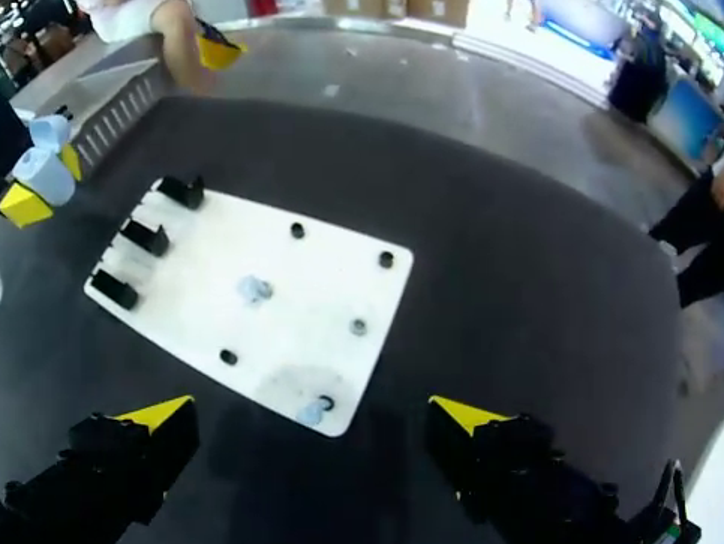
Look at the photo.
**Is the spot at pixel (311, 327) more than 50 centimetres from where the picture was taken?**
no

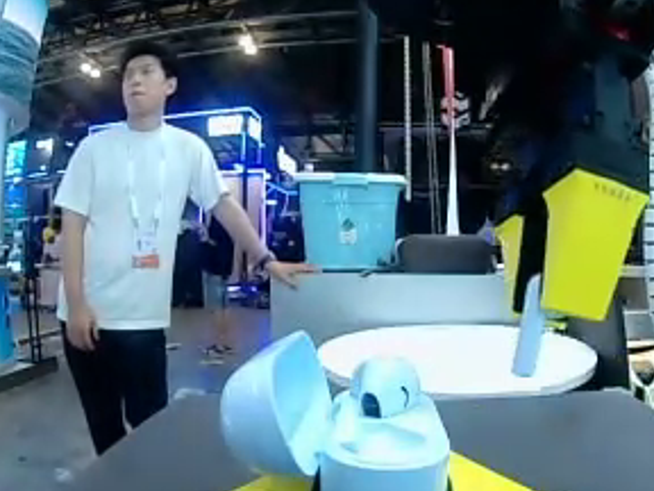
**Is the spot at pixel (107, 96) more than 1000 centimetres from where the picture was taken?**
no

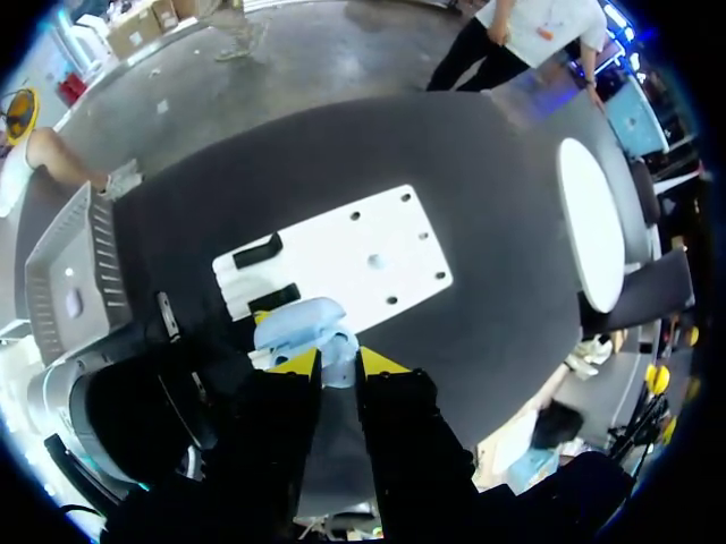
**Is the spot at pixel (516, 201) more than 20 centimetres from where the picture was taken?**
yes

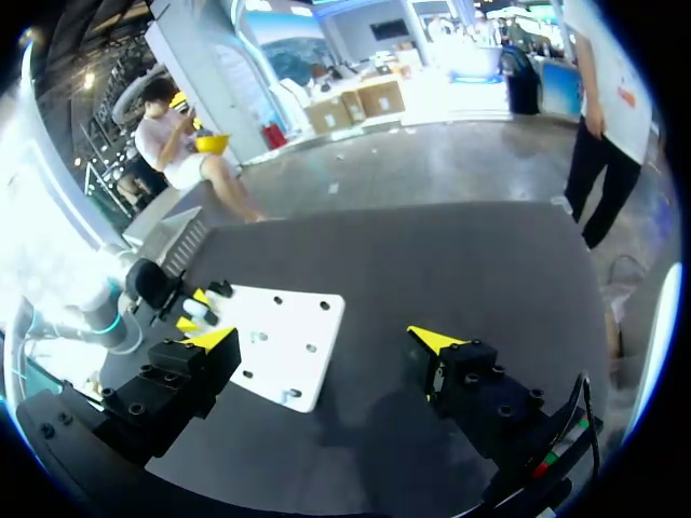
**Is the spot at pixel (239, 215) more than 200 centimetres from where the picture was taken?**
no

